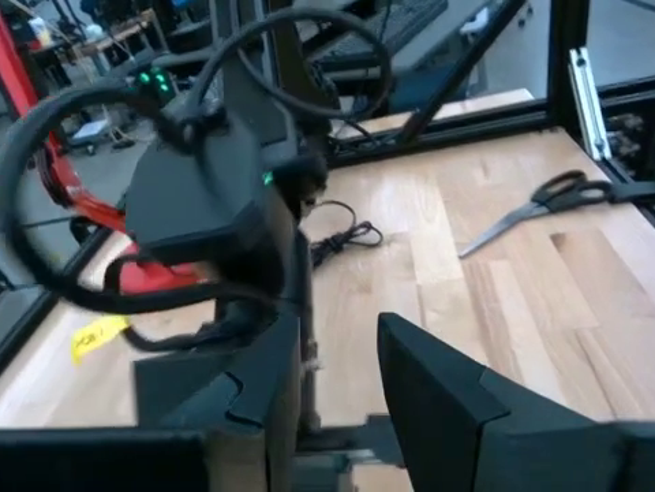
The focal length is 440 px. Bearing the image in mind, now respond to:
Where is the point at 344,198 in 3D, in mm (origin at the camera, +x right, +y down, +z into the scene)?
(23, -67, 632)

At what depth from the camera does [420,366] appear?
0.078 m

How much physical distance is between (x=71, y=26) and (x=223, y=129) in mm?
5323

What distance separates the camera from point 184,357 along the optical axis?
16.2 centimetres

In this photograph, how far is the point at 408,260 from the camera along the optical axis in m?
0.492

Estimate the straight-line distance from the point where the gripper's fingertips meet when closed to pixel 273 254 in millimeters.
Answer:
94

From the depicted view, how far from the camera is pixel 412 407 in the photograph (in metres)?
0.083

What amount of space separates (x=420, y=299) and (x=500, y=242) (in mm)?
115

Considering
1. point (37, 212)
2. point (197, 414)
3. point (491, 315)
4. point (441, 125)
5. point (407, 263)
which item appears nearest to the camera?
point (197, 414)

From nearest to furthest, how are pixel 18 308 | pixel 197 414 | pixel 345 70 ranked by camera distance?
1. pixel 197 414
2. pixel 345 70
3. pixel 18 308

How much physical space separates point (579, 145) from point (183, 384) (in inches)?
24.30

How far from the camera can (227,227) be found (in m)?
0.167

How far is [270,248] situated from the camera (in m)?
0.196

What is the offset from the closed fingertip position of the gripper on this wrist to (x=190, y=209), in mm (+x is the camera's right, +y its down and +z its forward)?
(-55, -34, 59)

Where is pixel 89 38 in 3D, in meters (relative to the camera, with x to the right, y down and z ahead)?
(-2.580, -2.241, 4.579)

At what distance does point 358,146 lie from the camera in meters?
0.718

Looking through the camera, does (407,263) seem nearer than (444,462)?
No

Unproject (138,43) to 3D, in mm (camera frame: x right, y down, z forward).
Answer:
(-2398, -2569, 5416)

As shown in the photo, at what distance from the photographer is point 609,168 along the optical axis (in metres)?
0.552

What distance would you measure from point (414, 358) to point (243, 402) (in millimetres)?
33

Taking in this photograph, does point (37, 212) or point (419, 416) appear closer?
point (419, 416)

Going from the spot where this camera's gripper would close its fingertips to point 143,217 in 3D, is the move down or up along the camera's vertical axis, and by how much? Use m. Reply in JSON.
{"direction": "up", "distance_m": 0.031}

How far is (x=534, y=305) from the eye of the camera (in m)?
0.405

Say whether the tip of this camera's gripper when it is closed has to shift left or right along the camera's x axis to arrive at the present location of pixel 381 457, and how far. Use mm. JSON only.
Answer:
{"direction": "right", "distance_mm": 19}

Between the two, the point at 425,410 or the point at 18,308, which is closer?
the point at 425,410

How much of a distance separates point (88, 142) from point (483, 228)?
4937mm

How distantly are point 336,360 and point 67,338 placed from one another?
13.67 inches
